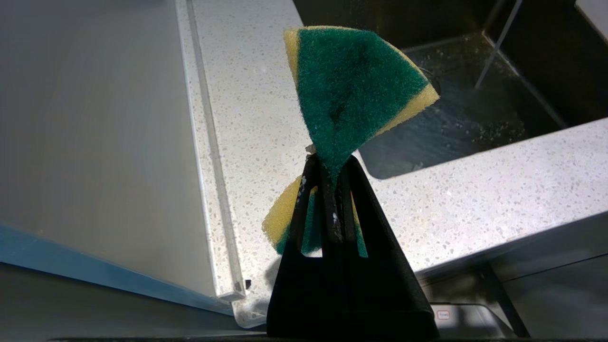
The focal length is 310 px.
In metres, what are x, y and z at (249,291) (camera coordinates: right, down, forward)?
(-0.051, 0.109, 0.290)

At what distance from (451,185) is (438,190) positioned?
0.01 metres

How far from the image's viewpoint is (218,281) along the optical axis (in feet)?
0.93

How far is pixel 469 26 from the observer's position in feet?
2.40

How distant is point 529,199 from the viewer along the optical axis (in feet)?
1.04

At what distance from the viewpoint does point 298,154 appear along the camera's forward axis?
352 mm

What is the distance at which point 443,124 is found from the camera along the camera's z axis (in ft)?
2.13

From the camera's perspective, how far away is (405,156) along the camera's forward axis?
60.5cm

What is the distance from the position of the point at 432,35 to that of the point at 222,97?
0.57 m

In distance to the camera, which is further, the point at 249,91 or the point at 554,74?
the point at 554,74

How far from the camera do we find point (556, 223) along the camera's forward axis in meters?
0.30

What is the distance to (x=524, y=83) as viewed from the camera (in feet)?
2.25

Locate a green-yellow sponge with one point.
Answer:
(352, 90)

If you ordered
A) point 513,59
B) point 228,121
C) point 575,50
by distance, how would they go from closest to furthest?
point 228,121 < point 575,50 < point 513,59

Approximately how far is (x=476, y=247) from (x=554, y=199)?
104 millimetres

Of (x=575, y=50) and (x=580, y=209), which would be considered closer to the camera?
(x=580, y=209)

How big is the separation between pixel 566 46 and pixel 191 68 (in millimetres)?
689

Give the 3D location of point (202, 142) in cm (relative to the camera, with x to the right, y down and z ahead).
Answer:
(-11.2, -3.7, 34.2)
